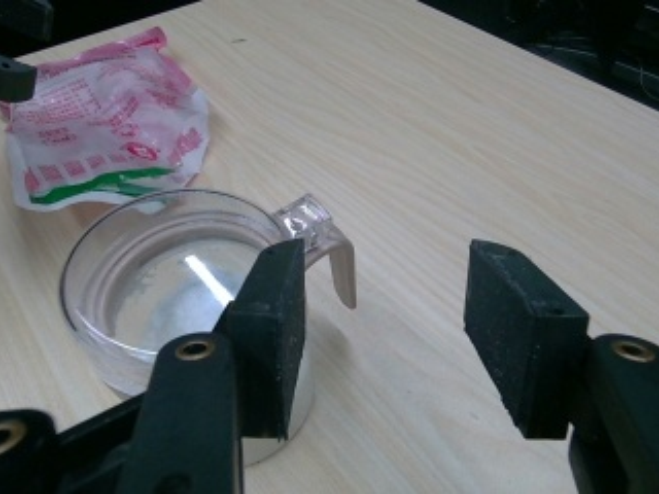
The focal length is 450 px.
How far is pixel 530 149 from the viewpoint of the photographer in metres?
0.36

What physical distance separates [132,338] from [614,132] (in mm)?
400

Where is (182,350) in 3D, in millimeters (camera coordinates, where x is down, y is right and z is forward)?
(16, -23, 70)

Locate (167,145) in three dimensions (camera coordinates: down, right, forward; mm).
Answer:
(-76, -120, 338)

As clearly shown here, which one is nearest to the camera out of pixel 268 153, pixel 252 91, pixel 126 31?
pixel 268 153

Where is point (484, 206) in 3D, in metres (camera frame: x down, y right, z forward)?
(-0.029, 0.112, 0.317)

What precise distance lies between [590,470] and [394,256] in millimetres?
227

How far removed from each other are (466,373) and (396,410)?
0.04 meters

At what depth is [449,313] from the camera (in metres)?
0.26

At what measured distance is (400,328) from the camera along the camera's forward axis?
25.7 centimetres

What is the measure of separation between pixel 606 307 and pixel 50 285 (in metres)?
0.34

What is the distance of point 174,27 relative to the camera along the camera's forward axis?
0.49 m

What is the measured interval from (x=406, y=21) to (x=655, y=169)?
0.30 metres

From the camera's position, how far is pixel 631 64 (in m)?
1.60

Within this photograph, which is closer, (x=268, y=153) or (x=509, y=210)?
(x=509, y=210)

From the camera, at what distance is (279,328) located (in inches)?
2.81

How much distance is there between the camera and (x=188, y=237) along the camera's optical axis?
0.607 feet

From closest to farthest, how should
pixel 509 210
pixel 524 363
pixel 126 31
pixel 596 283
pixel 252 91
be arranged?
pixel 524 363, pixel 596 283, pixel 509 210, pixel 252 91, pixel 126 31

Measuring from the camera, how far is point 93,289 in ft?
0.54

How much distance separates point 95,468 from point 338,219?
0.26 meters

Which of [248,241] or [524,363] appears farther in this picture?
[248,241]

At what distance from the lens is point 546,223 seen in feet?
1.00

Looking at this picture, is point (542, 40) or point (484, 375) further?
point (542, 40)
